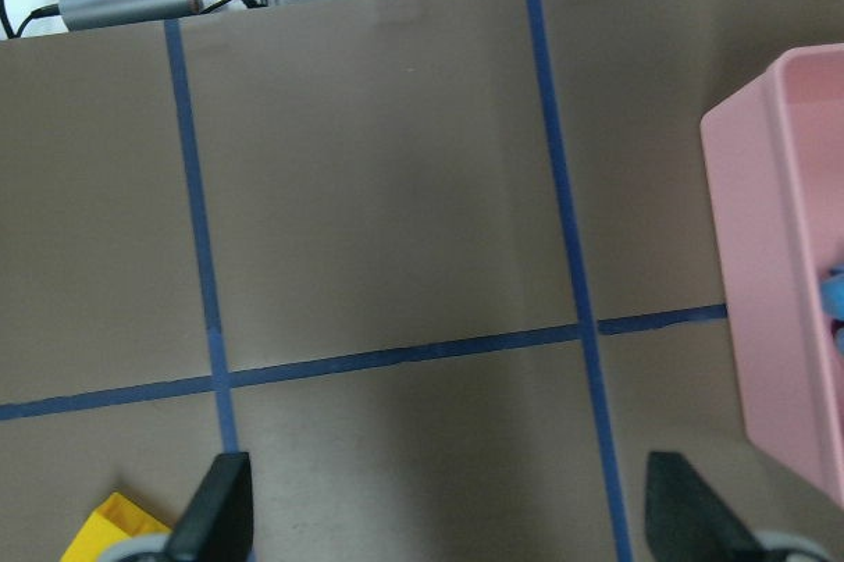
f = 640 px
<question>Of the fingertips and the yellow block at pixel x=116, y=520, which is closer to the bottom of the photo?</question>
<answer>the yellow block at pixel x=116, y=520</answer>
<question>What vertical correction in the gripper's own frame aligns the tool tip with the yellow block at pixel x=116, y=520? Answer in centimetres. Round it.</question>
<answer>down 14</answer>
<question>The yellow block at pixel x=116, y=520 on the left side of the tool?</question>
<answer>yes</answer>
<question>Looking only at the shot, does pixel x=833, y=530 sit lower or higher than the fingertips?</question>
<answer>lower</answer>
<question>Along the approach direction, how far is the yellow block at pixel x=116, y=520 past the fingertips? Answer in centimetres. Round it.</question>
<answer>21</answer>
